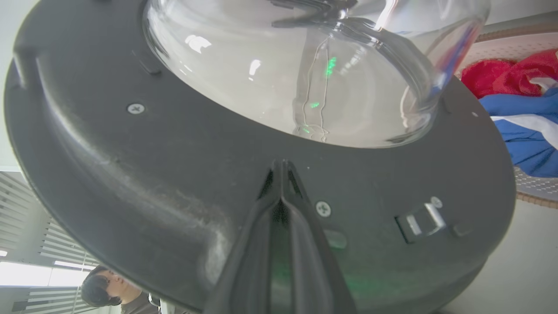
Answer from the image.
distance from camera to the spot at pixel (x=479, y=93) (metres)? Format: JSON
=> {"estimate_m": 0.399}
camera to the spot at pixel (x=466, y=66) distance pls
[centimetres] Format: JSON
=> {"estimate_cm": 42.9}
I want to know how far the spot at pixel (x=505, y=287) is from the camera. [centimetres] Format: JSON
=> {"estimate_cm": 41.0}
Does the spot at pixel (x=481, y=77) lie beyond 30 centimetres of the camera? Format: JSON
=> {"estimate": true}
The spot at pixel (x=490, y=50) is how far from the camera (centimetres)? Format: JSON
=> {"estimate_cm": 36.1}
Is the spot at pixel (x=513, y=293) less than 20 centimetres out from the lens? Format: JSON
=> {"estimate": false}
